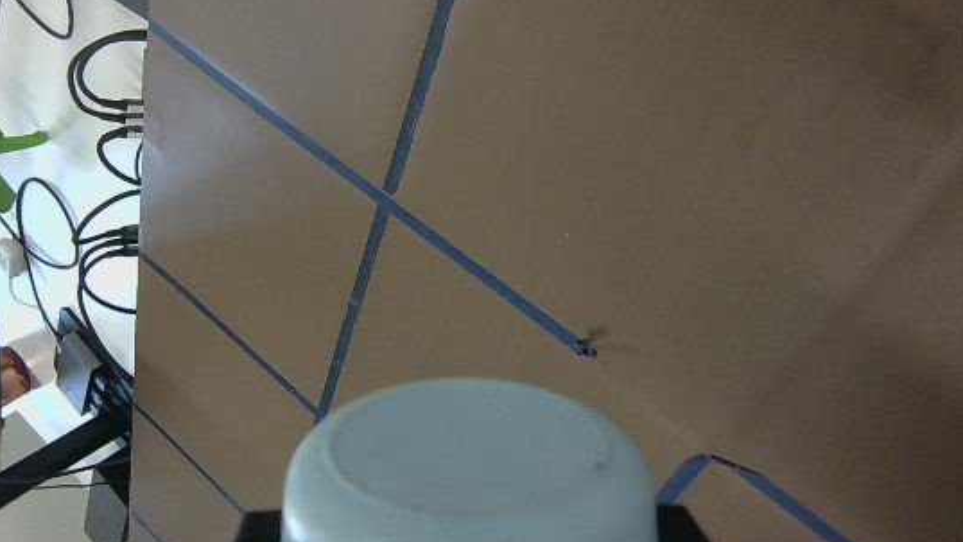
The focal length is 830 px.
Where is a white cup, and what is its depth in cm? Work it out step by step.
Location: (470, 526)
Endpoints: (284, 528), (655, 528)
Span in pixels = 655 - 284 = 371 px
True span ≈ 5.8 cm
Distance from the camera = focal length × true span / span in pixels = 830 × 5.8 / 371 = 13.0 cm
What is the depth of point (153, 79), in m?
0.644
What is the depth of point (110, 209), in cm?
86.2
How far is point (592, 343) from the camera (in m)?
0.476
